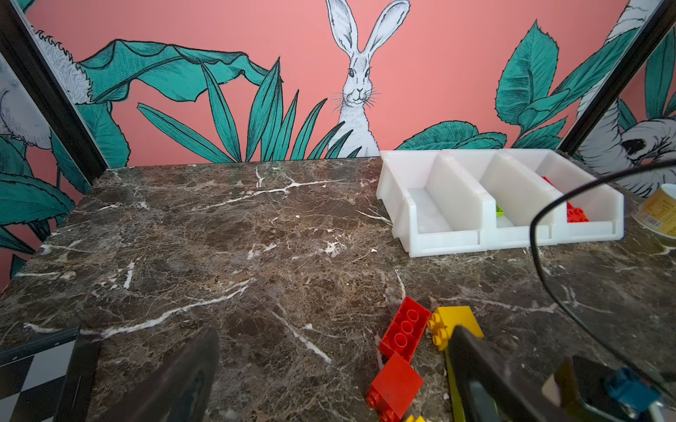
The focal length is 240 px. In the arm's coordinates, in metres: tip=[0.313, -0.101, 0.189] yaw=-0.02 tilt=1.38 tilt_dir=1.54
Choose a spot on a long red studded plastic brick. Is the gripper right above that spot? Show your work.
Long red studded plastic brick: pixel (405, 333)
Where the gripper would land: below the picture
Error right in the picture ≈ 0.089 m
Error up in the picture ≈ 0.074 m
Picture right, in the arm's axes = (cos(yaw), sin(yaw)) = (cos(-0.02), sin(-0.02)) = (1.000, -0.020)
Picture up, in the arm's axes = (-sin(yaw), cos(yaw)) = (0.020, 1.000)
Move = error right × picture right + error up × picture up = 0.089 × (1.000, -0.020) + 0.074 × (0.020, 1.000) = (0.090, 0.072) m
Target = tip + move = (0.313, -0.101) + (0.090, 0.072) = (0.403, -0.029) m
Length of the move = √(0.090² + 0.072²) = 0.115 m
Lined up (within 0.02 m)? 0.115 ≥ 0.02, so no
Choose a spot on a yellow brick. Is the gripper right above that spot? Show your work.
Yellow brick: pixel (447, 317)
Where the gripper would land: below the picture
Error right in the picture ≈ 0.138 m
Error up in the picture ≈ 0.089 m
Picture right, in the arm's axes = (cos(yaw), sin(yaw)) = (cos(-0.02), sin(-0.02)) = (1.000, -0.020)
Picture up, in the arm's axes = (-sin(yaw), cos(yaw)) = (0.020, 1.000)
Move = error right × picture right + error up × picture up = 0.138 × (1.000, -0.020) + 0.089 × (0.020, 1.000) = (0.140, 0.086) m
Target = tip + move = (0.313, -0.101) + (0.140, 0.086) = (0.453, -0.015) m
Length of the move = √(0.140² + 0.086²) = 0.164 m
Lined up (within 0.02 m)? 0.164 ≥ 0.02, so no
